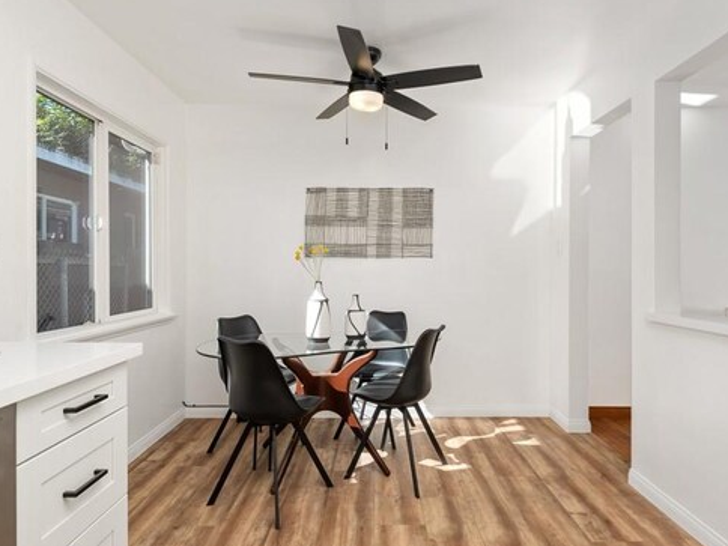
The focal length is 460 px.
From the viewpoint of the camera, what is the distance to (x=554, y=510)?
7.67 feet

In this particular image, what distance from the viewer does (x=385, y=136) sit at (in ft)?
12.6

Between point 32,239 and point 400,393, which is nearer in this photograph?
point 32,239

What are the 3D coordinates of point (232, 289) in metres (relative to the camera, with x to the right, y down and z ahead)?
(-1.10, 0.14, 3.86)

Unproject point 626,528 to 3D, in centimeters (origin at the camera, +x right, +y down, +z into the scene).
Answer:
(126, 122, 217)

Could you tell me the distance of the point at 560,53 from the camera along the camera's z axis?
2.84m

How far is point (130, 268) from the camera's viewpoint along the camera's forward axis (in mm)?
3250

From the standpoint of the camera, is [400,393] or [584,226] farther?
[584,226]

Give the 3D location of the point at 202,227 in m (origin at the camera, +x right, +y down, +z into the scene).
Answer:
(-1.36, -0.38, 3.87)

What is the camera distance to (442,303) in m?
3.86

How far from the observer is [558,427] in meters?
3.57

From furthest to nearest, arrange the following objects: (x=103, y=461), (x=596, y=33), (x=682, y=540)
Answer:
(x=596, y=33)
(x=682, y=540)
(x=103, y=461)

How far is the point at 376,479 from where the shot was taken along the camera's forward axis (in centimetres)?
269

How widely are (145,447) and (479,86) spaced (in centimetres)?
351

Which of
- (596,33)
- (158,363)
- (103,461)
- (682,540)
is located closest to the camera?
(103,461)

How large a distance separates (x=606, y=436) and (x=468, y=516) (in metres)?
1.69

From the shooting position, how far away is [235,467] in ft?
9.43

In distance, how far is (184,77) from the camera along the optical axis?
3.30 meters

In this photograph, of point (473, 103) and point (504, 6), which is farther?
point (473, 103)

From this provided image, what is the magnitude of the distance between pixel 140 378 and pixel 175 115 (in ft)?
6.70

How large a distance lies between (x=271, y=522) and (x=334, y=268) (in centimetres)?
204

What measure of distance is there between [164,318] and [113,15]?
198cm

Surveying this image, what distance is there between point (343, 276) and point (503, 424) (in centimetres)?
176
